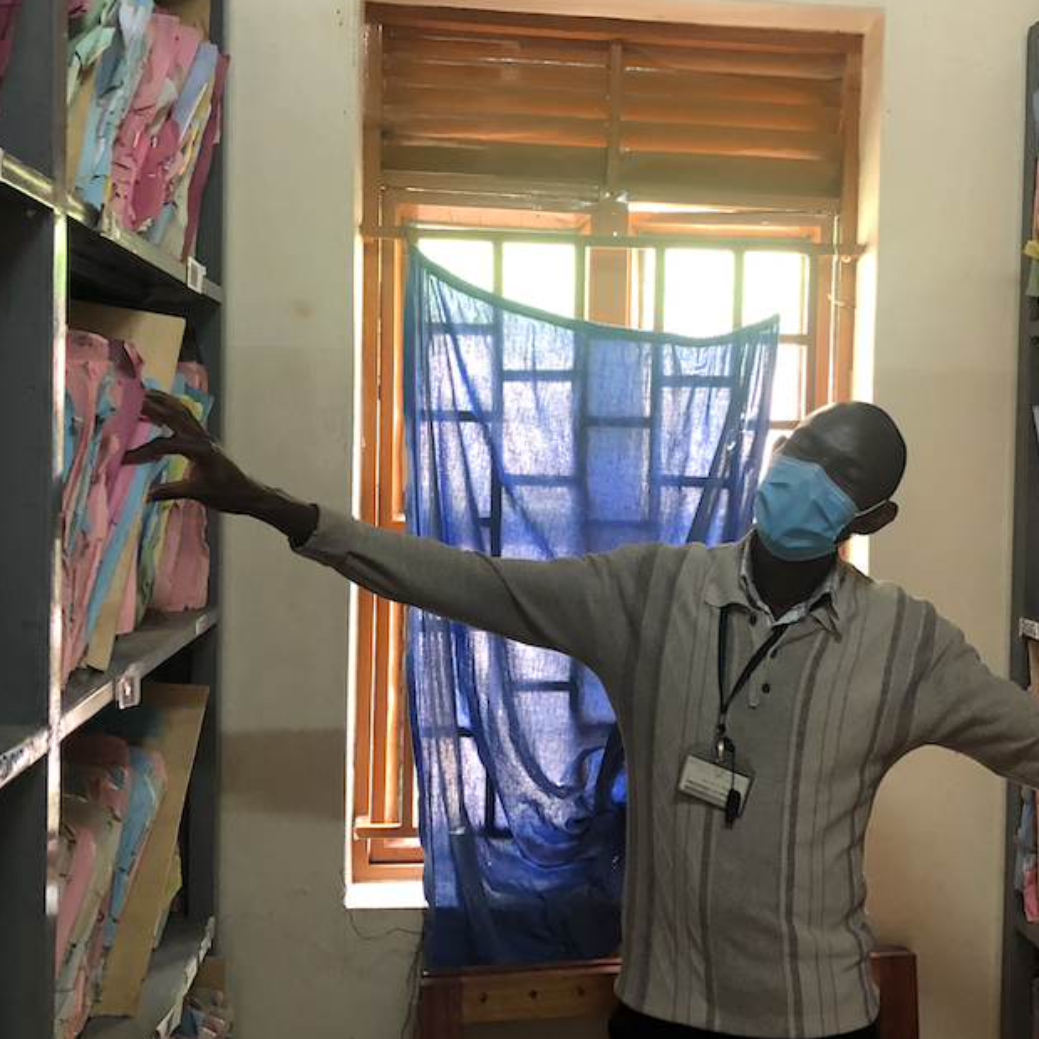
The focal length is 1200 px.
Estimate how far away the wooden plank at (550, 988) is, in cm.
209.0
